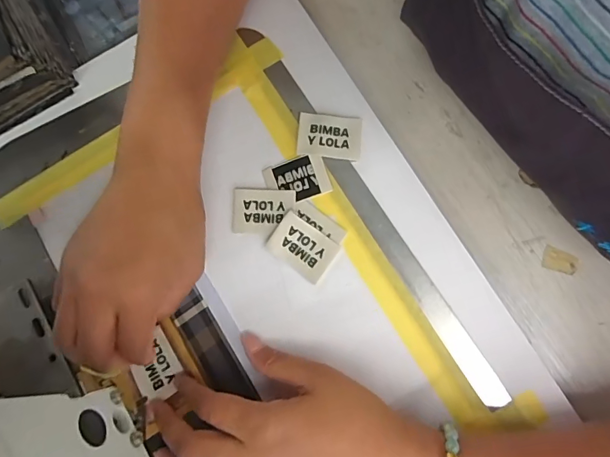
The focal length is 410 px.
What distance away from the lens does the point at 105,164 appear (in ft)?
1.111

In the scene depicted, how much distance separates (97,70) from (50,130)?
6.4 cm

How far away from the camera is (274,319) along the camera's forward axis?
316 millimetres

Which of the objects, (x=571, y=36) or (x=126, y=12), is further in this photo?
(x=126, y=12)

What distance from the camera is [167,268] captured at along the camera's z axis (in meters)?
0.262

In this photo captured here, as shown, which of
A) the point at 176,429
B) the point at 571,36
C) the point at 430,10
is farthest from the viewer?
the point at 176,429

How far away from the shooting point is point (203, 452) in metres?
0.273

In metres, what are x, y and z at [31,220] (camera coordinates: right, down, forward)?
(-0.219, -0.009, 0.345)

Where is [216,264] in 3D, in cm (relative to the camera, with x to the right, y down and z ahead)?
(-6.6, 2.5, 31.9)

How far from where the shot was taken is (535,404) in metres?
0.288

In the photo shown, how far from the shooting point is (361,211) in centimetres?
31.4

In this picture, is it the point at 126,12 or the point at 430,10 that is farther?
the point at 126,12

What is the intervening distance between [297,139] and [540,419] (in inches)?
10.35

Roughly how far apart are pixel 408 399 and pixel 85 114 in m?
0.342

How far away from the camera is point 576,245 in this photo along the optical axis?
1.013 ft

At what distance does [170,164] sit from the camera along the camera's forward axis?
0.267 meters

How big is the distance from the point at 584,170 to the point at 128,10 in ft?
1.225

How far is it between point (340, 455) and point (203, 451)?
0.085m

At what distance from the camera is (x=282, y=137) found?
0.323 metres

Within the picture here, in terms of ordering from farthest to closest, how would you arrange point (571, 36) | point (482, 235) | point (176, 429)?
point (482, 235) > point (176, 429) > point (571, 36)

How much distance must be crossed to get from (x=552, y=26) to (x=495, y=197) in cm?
15.1

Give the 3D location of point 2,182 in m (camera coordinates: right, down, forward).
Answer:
(-0.249, -0.041, 0.353)

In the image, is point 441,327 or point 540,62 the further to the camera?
point 441,327
